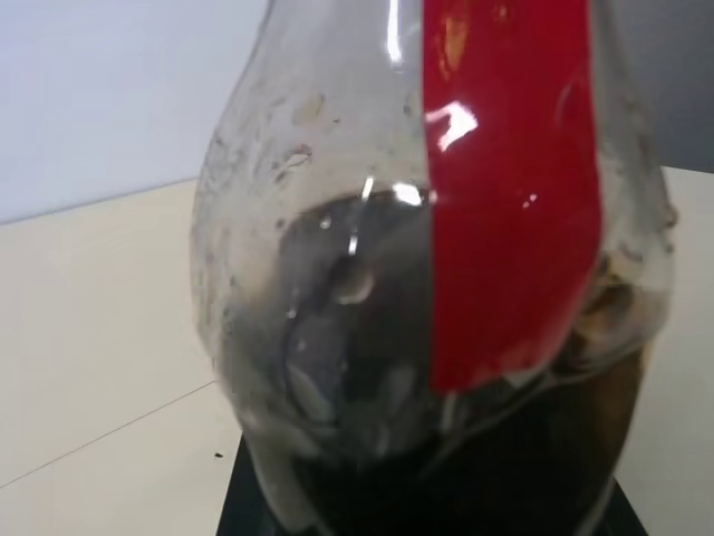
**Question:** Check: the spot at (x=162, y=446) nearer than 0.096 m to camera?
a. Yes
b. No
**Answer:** b. No

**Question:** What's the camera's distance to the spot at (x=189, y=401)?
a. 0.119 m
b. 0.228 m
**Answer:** b. 0.228 m

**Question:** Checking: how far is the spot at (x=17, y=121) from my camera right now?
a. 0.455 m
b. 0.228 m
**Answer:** a. 0.455 m

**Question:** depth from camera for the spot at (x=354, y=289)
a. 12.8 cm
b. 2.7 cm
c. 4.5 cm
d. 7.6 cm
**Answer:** a. 12.8 cm

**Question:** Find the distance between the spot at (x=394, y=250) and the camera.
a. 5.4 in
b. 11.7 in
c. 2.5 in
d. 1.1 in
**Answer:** a. 5.4 in

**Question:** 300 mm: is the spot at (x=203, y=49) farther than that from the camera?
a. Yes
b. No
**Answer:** a. Yes

